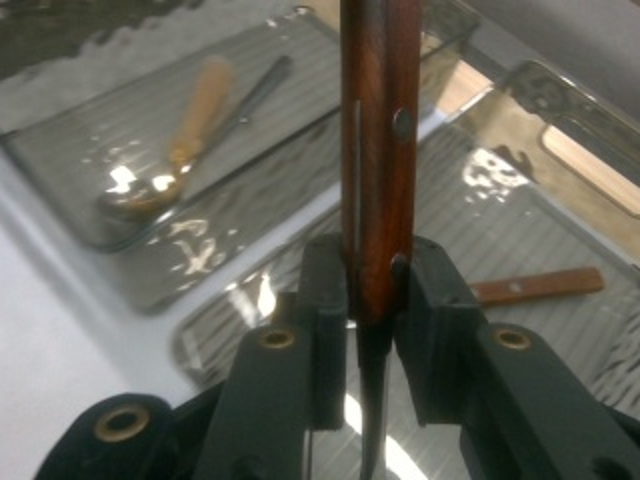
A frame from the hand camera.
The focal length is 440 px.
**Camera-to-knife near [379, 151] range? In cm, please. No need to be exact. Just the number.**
8

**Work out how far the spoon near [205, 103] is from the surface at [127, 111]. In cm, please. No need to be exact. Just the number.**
5

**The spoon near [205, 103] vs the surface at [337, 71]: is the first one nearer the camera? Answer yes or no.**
yes

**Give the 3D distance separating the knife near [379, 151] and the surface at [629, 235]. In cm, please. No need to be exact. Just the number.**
27

